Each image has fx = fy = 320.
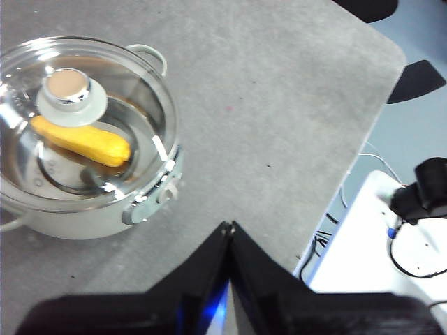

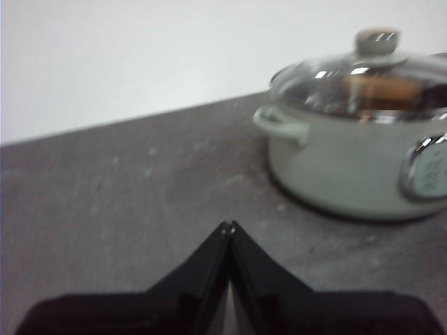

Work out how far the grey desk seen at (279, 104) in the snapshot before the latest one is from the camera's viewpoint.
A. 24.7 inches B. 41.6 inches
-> A
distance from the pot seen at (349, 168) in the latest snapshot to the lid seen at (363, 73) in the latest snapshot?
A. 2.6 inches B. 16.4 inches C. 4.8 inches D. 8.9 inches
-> C
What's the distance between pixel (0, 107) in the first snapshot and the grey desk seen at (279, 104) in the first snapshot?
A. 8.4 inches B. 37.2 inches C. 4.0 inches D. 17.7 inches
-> D
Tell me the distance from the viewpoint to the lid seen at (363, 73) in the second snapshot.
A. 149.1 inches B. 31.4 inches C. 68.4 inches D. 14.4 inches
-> D
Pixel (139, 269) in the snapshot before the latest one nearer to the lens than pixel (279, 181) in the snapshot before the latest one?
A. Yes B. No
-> A
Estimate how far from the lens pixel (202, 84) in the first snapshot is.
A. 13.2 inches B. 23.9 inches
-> B
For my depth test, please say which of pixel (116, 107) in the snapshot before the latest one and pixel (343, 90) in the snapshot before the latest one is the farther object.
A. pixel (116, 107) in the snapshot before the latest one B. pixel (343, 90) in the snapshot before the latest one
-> B
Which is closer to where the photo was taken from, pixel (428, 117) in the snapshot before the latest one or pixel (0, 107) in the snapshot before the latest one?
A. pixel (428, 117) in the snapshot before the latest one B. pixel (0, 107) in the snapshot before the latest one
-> B
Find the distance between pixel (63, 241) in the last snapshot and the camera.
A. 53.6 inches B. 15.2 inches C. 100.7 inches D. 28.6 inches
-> B
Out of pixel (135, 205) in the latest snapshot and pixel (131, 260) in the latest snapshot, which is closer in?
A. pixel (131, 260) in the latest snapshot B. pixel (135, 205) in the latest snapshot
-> A
